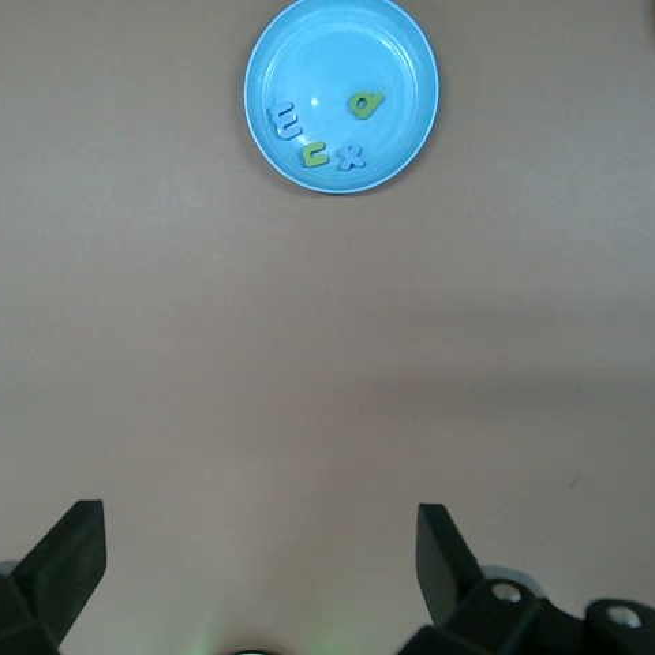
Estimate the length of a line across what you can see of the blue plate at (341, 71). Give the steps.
True size ~ 19.8 cm
Opposite edges: (244, 96), (438, 96)
Apparent size = 438 - 244 = 194 px
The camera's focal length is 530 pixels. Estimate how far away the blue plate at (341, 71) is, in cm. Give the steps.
Distance = focal length * true size / apparent size = 530 * 19.8 / 194 = 54.1 cm
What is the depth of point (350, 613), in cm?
66.6
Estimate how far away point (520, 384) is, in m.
0.606
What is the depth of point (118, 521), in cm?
66.2
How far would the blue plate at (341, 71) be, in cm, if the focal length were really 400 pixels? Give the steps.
Distance = focal length * true size / apparent size = 400 * 19.8 / 194 = 40.8 cm
